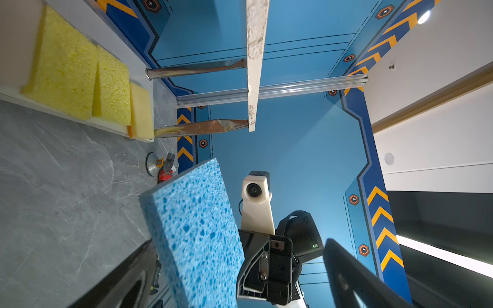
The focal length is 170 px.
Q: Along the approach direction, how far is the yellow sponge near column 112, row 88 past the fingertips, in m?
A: Around 0.282 m forward.
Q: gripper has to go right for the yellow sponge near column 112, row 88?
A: no
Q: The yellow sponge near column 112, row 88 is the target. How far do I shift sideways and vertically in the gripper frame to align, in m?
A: Go 0.236 m left and 0.041 m up.
